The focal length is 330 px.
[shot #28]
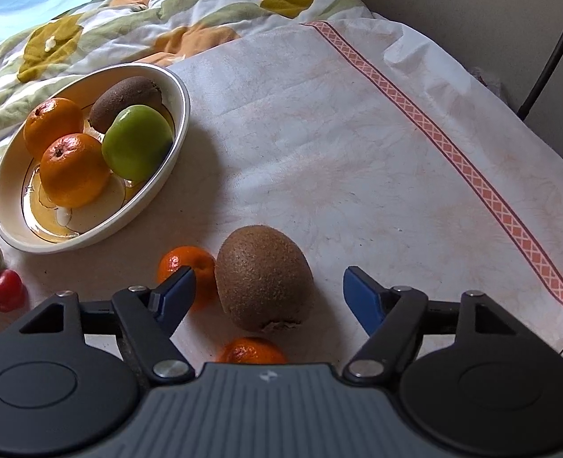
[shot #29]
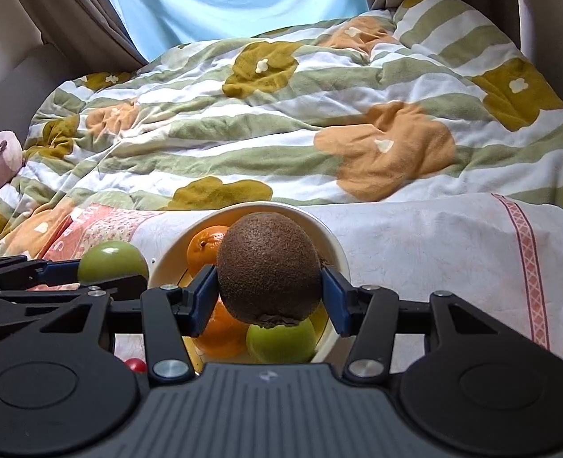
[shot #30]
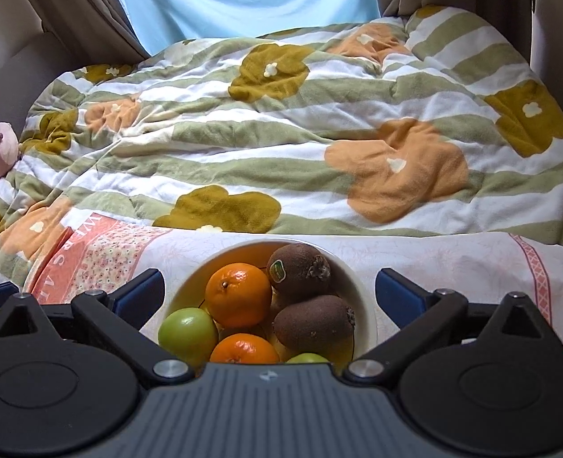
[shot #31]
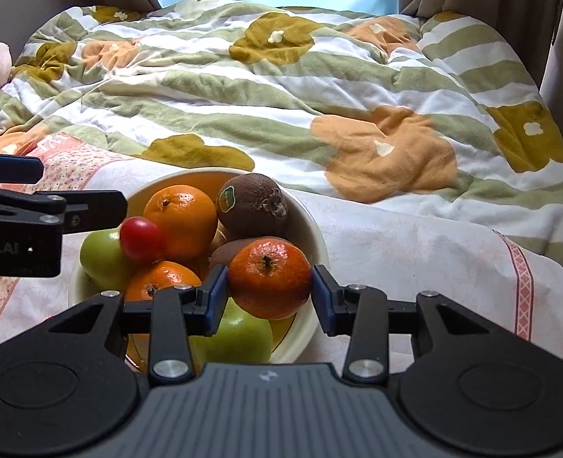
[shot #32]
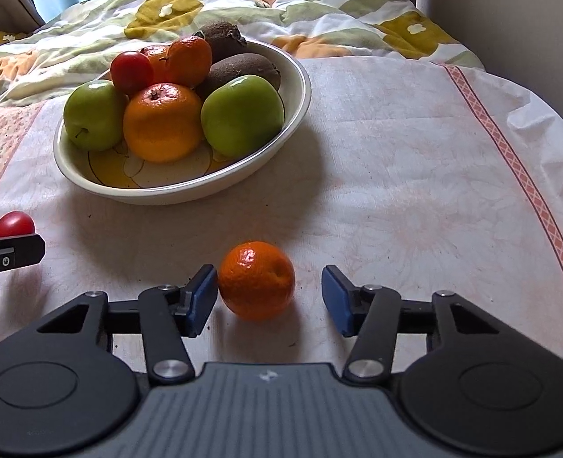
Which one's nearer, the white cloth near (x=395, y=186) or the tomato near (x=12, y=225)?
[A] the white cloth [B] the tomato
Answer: [B] the tomato
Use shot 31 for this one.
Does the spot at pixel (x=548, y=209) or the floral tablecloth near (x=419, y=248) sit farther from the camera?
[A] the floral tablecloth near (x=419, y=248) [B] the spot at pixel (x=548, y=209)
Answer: [B] the spot at pixel (x=548, y=209)
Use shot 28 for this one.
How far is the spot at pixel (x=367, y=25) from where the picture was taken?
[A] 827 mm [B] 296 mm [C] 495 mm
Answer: [B] 296 mm
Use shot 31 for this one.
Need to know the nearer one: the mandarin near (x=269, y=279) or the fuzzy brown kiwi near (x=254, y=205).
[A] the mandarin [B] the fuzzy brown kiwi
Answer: [A] the mandarin
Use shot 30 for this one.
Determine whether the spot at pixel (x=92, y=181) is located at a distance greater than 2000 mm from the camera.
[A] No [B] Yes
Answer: [A] No
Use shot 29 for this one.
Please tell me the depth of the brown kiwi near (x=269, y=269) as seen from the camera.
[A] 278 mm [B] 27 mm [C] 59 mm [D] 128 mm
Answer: [D] 128 mm
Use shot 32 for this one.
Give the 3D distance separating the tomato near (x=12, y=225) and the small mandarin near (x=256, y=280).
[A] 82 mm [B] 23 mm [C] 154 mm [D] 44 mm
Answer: [C] 154 mm
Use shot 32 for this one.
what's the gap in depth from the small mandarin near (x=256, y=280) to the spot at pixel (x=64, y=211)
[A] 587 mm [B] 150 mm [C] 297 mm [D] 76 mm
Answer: [D] 76 mm
